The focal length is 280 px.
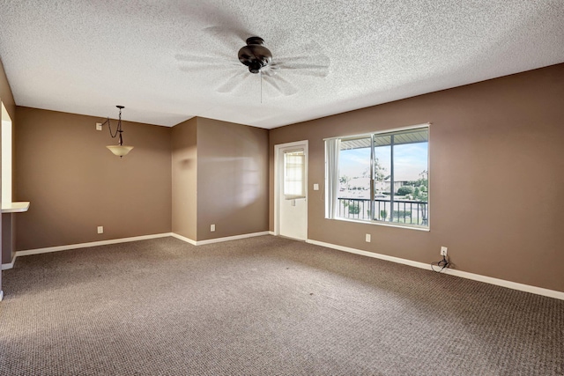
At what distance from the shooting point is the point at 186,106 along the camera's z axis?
4516 mm

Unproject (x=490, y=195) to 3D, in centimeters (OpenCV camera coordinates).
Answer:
(249, 8, 330)

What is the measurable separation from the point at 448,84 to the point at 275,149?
3.56 meters

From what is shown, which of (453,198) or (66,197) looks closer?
(453,198)

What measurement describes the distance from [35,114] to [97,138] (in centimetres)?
92

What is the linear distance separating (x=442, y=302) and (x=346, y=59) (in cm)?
264

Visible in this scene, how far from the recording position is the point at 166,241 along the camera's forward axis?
18.2ft

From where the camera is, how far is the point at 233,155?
5773 millimetres

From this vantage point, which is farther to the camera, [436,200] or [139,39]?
[436,200]

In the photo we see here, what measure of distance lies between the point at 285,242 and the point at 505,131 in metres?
3.83

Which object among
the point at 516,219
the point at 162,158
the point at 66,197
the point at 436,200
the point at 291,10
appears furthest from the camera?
the point at 162,158

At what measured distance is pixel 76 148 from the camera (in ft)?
16.4

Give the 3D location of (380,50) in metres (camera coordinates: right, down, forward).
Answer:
(0.92, -1.29, 2.59)

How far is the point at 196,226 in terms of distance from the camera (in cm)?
522

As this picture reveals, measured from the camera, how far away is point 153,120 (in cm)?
555

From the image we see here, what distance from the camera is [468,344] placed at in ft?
6.82

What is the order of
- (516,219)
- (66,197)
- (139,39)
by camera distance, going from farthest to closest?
(66,197) > (516,219) > (139,39)

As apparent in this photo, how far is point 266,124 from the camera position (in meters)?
5.95

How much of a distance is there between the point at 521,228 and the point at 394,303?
5.66 feet

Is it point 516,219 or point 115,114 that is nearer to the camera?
point 516,219

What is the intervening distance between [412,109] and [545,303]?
2697 millimetres

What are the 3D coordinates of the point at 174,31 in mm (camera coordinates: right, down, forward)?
(-886, -1287, 2268)

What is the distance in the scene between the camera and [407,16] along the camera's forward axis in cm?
205
